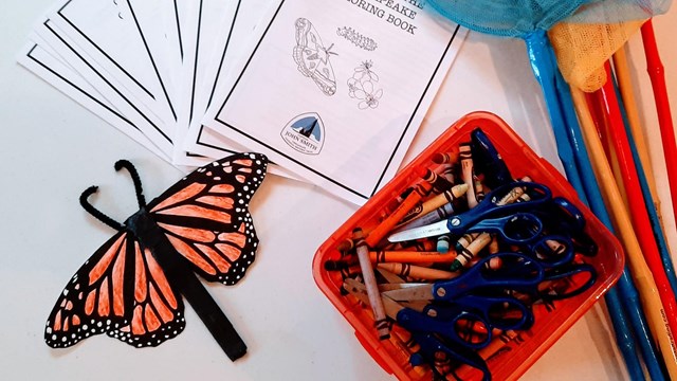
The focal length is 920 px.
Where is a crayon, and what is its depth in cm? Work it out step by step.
Pixel: (371, 285)
Endpoints: (357, 228), (385, 338)
Size in the image = √((385 − 357)² + (338 − 228)²) = 114 px
True size ≈ 8.8 cm
Distance = focal length × true size / size in the image = 920 × 8.8 / 114 = 71.0 cm
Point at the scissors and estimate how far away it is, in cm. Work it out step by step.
Pixel: (483, 211)
Endpoints: (390, 240), (549, 189)
Size in the image = √((549 − 390)² + (240 − 189)²) = 167 px
True size ≈ 13.1 cm
Distance = focal length × true size / size in the image = 920 × 13.1 / 167 = 72.2 cm
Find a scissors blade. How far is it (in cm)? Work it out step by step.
Pixel: (420, 232)
Endpoints: (388, 239), (447, 227)
Size in the image = √((447 − 388)² + (239 − 227)²) = 60 px
True size ≈ 4.8 cm
Distance = focal length × true size / size in the image = 920 × 4.8 / 60 = 73.6 cm
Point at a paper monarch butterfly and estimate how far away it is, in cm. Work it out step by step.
Pixel: (165, 259)
Endpoints: (51, 346), (267, 164)
Size in the image = √((267 − 51)² + (346 − 164)²) = 282 px
True size ≈ 23.4 cm
Distance = focal length × true size / size in the image = 920 × 23.4 / 282 = 76.3 cm
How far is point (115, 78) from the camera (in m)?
0.794
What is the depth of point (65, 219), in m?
0.778
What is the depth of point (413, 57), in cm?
81.3
